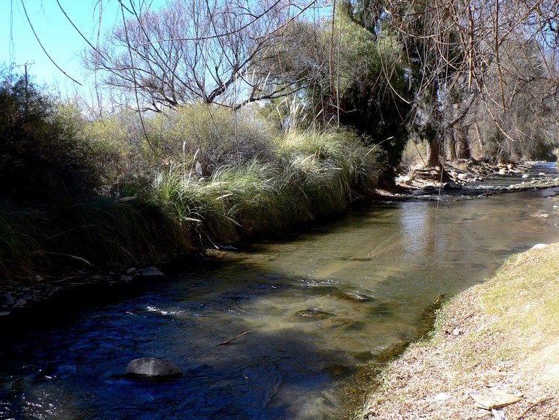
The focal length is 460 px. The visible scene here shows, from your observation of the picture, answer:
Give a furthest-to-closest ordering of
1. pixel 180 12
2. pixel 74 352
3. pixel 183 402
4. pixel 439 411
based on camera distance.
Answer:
pixel 180 12, pixel 74 352, pixel 183 402, pixel 439 411

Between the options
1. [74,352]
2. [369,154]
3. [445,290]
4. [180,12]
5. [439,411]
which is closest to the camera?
[439,411]

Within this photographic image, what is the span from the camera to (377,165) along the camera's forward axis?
1231 centimetres

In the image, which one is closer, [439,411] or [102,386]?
[439,411]

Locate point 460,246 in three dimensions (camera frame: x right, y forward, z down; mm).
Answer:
(2648, 6715, 535)

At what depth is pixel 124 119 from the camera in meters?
8.96

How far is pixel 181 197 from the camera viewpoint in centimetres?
688

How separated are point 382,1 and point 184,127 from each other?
584cm

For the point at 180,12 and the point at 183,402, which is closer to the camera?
the point at 183,402

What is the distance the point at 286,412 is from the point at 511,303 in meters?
1.96

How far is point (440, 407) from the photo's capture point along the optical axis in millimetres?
2295

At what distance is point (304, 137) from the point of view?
1083 cm

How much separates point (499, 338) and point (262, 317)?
196 cm

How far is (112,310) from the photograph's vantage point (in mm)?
4357

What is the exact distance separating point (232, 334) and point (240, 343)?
200 mm

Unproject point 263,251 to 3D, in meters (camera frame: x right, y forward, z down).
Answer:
(-0.23, 6.82, 0.61)

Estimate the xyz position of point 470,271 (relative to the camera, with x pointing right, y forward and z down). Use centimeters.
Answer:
(225, 538, 72)

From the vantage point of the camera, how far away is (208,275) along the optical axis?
18.1ft

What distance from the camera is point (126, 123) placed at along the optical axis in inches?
347

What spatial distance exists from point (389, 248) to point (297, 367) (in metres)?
4.01

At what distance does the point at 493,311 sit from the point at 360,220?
584 centimetres

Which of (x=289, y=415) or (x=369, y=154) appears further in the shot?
(x=369, y=154)

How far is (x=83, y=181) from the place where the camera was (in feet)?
21.0
